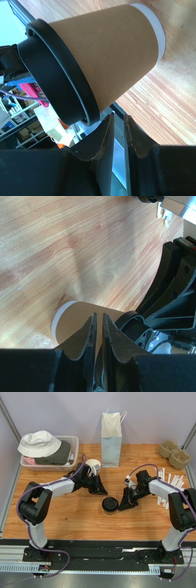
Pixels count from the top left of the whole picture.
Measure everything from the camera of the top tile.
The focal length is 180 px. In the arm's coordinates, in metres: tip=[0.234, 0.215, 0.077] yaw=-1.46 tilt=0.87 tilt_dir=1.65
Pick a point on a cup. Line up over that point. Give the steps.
Cup: at (114, 49)
Spot straight below the gripper: (169, 81)
Error right in the picture ≈ -0.015 m
Error up in the picture ≈ 0.056 m
Picture right, in the arm's axes = (cos(yaw), sin(yaw)) = (cos(-1.46), sin(-1.46)) = (0.111, -0.994)
Picture up, in the arm's axes = (-sin(yaw), cos(yaw)) = (0.994, 0.111)
Move = error right × picture right + error up × picture up = -0.015 × (0.111, -0.994) + 0.056 × (0.994, 0.111) = (0.054, 0.021) m
New position = tip + move = (0.234, 0.215) + (0.054, 0.021) = (0.288, 0.236) m
Length of the move = √(0.054² + 0.021²) = 0.058 m
Lined up already (within 0.02 m)? 0.058 ≥ 0.02, so no
